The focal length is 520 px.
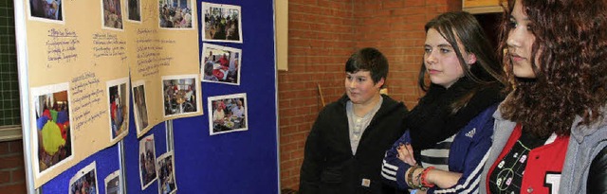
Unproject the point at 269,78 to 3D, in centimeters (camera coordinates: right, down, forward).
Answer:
(-17, -9, 256)

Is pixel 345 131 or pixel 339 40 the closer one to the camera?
pixel 345 131

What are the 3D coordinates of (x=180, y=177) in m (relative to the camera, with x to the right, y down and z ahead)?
(-0.52, 0.34, 2.20)

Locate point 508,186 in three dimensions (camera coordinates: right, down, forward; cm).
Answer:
(52, 23, 132)

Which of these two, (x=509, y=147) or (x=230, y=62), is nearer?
(x=509, y=147)

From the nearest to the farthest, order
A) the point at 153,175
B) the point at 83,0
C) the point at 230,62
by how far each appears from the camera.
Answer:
the point at 83,0, the point at 153,175, the point at 230,62

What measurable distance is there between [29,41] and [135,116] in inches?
25.0

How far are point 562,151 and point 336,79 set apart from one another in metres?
3.96

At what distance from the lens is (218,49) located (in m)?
2.31

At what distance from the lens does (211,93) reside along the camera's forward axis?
230 cm

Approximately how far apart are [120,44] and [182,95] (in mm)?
537

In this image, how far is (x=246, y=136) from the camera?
2488 millimetres

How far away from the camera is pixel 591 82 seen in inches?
46.5

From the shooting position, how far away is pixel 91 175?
1.45m

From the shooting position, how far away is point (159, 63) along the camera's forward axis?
198cm

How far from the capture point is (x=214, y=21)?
226cm

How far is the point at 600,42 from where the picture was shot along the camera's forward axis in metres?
1.15

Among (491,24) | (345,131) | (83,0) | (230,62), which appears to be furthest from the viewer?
(491,24)

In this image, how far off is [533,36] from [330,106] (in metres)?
1.79

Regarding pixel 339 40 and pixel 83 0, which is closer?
pixel 83 0

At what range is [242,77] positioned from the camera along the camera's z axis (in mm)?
2430

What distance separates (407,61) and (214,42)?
3223 millimetres

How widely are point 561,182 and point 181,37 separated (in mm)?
1481
